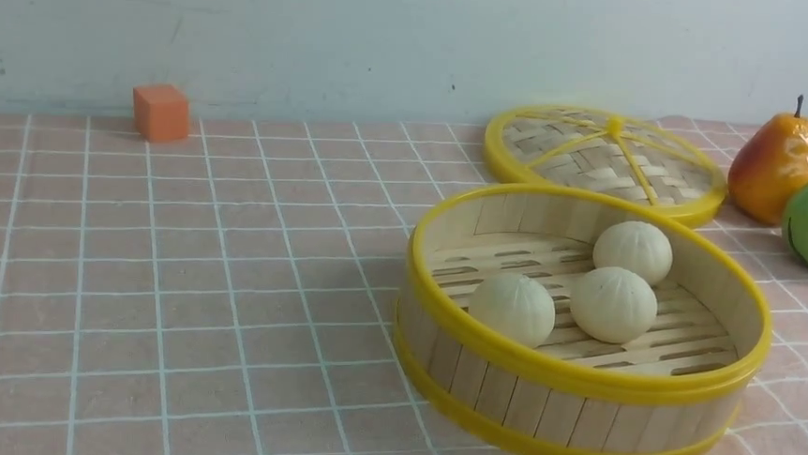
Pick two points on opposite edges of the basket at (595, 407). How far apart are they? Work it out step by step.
Actual span ≈ 20.1 cm
Opposite edges: (400, 291), (758, 369)
Span in the image = √((758 − 400)² + (369 − 291)²) = 366 px
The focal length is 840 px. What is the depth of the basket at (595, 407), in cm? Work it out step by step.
Distance = focal length × actual span ÷ span in the image = 840 × 20.1 ÷ 366 = 46.1 cm
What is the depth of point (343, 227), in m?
0.646
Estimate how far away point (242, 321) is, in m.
0.539
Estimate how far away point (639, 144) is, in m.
0.776
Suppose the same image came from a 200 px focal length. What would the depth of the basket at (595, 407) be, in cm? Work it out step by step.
Distance = focal length × actual span ÷ span in the image = 200 × 20.1 ÷ 366 = 11.0 cm
